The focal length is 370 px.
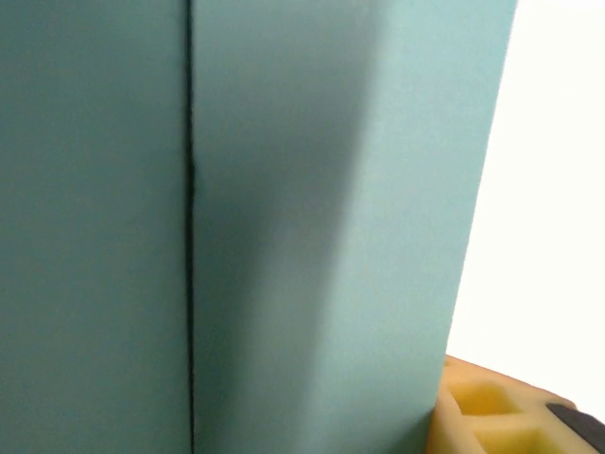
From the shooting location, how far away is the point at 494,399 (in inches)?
2.68

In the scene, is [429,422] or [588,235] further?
[588,235]

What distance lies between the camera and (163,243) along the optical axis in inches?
1.93

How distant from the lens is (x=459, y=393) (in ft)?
0.231

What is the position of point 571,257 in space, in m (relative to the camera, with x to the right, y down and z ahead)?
(0.130, 0.015, 0.175)

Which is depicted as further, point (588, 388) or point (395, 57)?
point (588, 388)

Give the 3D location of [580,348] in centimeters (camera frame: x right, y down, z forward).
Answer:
(13.5, 5.8, 17.5)

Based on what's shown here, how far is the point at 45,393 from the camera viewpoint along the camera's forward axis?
45 mm

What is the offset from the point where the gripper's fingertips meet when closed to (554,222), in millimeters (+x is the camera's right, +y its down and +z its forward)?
(120, -37, 82)

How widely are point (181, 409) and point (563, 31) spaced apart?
0.713 feet

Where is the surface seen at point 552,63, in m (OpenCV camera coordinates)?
(0.119, -0.077, 0.172)

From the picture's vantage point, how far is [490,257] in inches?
7.10

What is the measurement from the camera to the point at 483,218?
18.0 centimetres

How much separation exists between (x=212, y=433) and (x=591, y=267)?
190 millimetres

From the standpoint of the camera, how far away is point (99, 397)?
50 mm

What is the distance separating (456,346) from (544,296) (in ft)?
0.159

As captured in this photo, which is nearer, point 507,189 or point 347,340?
point 347,340

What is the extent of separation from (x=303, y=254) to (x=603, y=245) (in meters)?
0.189

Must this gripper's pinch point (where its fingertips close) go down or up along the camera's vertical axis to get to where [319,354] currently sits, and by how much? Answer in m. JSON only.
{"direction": "up", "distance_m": 0.017}

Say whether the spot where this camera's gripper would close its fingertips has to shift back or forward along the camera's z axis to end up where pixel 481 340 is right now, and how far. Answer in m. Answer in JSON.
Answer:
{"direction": "forward", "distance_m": 0.090}

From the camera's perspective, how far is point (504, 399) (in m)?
0.065

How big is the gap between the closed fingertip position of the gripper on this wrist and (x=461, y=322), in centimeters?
12.1

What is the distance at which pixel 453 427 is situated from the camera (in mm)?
56

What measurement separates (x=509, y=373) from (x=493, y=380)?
0.448 ft

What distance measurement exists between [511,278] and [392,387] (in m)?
0.151
